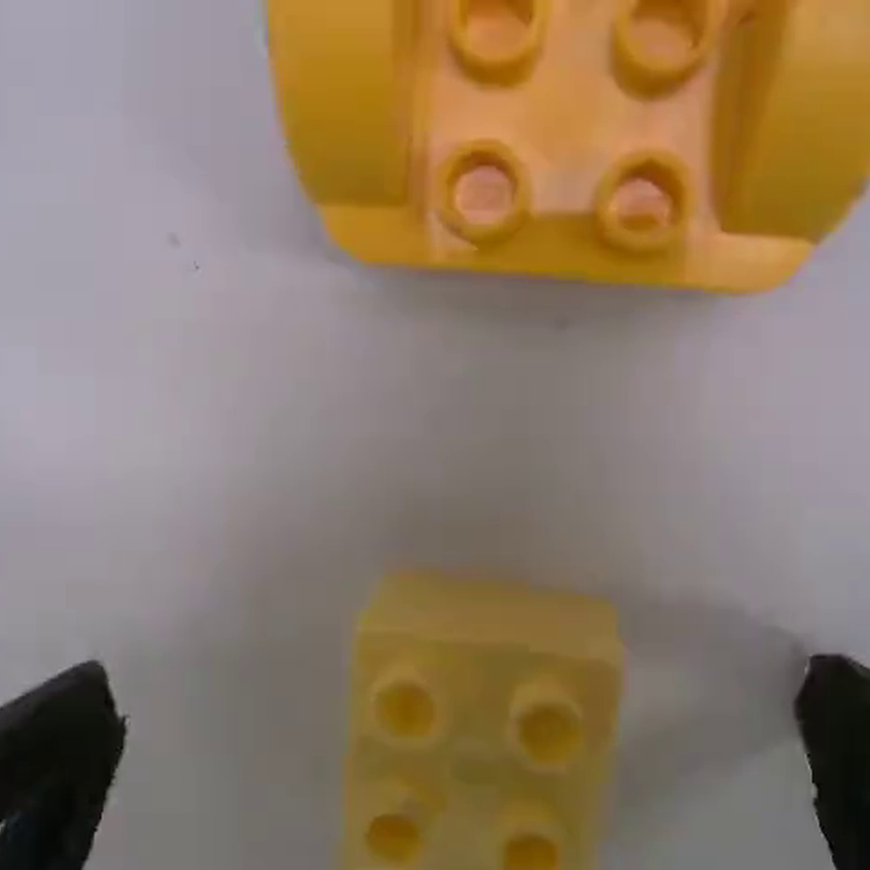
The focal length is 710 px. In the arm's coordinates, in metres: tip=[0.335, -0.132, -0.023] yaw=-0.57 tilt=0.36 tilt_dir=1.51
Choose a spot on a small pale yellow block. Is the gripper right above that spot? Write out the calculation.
Small pale yellow block: pixel (479, 727)
Going straight down, the gripper lands at: (461, 698)
Error right in the picture ≈ 0.004 m
Error up in the picture ≈ 0.004 m
Picture right, in the arm's axes = (cos(yaw), sin(yaw)) = (cos(-0.57), sin(-0.57)) = (0.842, -0.540)
Picture up, in the arm's axes = (-sin(yaw), cos(yaw)) = (0.540, 0.842)
Move = error right × picture right + error up × picture up = 0.004 × (0.842, -0.540) + 0.004 × (0.540, 0.842) = (0.006, 0.001) m
Goal = tip + move = (0.335, -0.132) + (0.006, 0.001) = (0.341, -0.131) m
Length of the move = √(0.006² + 0.001²) = 0.006 m
Lined up (within 0.02 m)? 0.006 < 0.02, so yes
